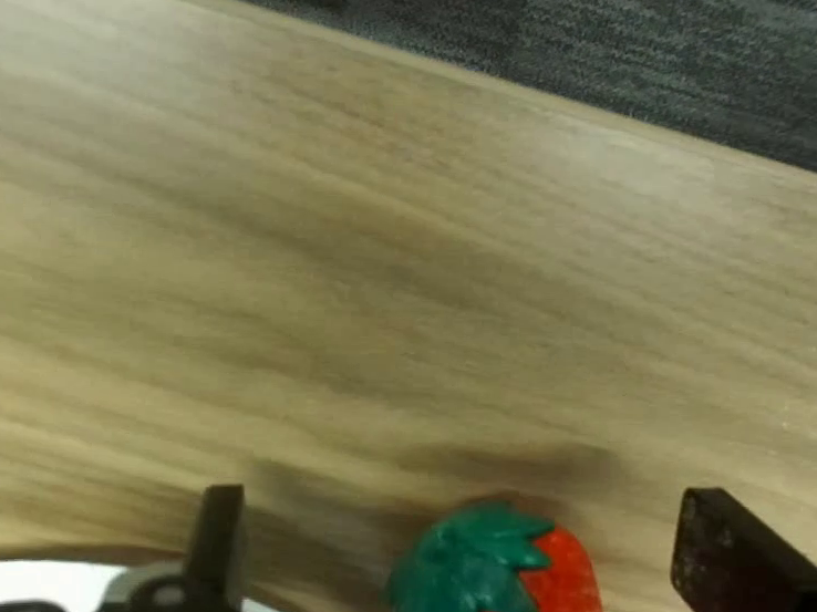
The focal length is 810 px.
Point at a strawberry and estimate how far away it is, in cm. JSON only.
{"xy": [496, 601], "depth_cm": 16.7}
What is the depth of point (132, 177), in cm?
16.3
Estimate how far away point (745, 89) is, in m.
1.21
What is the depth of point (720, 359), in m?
0.18
